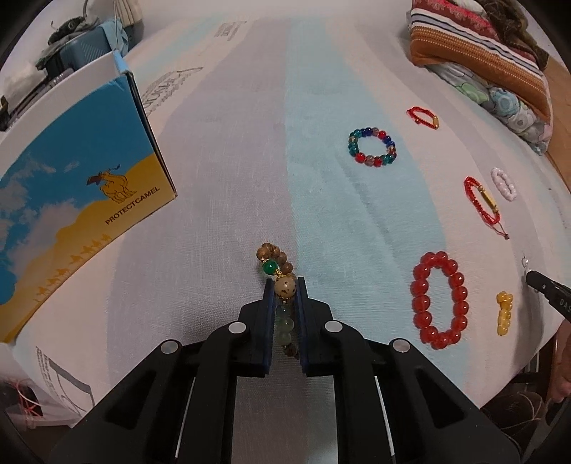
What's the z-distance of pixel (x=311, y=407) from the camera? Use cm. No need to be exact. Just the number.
11
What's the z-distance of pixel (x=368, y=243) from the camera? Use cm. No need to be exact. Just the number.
16
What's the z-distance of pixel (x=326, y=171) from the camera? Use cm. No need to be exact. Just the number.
19
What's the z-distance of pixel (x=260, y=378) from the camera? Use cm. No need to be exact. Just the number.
11
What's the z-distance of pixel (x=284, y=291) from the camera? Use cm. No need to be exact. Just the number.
11
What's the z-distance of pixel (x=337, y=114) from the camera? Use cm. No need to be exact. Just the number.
25
